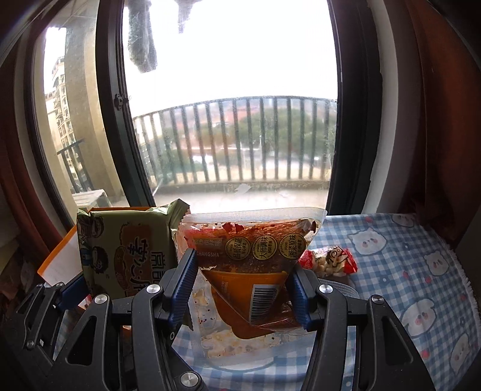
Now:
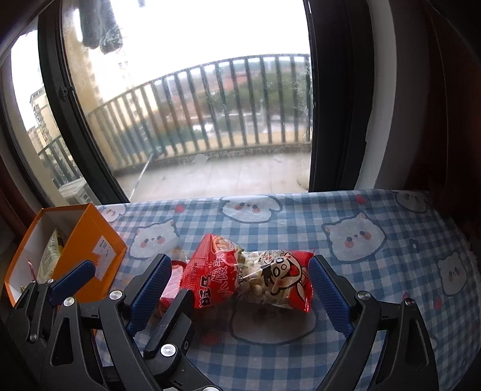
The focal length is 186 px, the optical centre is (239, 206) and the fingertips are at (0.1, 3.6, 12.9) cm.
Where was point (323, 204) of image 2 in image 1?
[345, 222]
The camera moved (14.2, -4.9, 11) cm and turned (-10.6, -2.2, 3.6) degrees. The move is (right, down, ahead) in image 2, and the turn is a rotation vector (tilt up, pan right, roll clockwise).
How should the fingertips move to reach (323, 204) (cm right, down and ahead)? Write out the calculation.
Same point in image 1: (345, 222)
Lens distortion: too large to triangulate
Estimated depth ≈ 29.2 cm
Right of the camera ≈ 14.1 cm
Down from the camera ≈ -0.4 cm
Offset = (right, down, depth) - fingertips = (14.1, -0.4, 29.2) - (0.1, 3.6, 12.9) = (14.0, -4.0, 16.3) cm
Between the fingers? no
